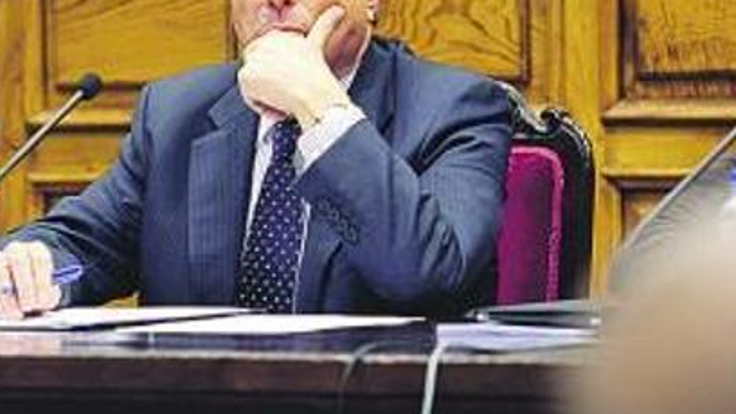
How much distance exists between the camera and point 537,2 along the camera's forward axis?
8.37 m

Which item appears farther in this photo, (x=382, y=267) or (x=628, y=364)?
(x=382, y=267)

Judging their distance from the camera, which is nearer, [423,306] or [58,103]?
[423,306]

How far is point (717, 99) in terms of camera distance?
829 centimetres

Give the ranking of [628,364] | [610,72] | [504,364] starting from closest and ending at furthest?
[628,364] < [504,364] < [610,72]

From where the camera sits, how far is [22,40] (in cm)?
876

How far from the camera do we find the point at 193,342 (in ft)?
13.0

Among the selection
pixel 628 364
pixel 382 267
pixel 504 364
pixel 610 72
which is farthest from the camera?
pixel 610 72

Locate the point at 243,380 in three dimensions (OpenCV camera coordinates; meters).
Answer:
(-0.10, 0.13, 3.56)

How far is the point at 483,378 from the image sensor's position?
3.43 metres

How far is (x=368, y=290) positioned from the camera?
5439 millimetres

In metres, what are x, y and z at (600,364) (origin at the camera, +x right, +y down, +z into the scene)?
(0.05, 0.04, 1.05)

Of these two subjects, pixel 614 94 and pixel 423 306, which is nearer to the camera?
pixel 423 306

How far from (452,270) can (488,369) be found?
1845 millimetres

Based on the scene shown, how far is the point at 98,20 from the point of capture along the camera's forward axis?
8.72 m

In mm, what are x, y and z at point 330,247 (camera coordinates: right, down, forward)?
(-44, 48, 5458)

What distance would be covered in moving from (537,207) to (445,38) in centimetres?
267

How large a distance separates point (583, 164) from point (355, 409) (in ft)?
7.42

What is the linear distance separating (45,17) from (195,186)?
122 inches

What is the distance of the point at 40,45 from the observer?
28.7 ft

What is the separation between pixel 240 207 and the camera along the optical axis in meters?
5.66

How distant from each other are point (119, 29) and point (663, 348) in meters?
7.69

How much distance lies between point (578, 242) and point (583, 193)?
6 cm
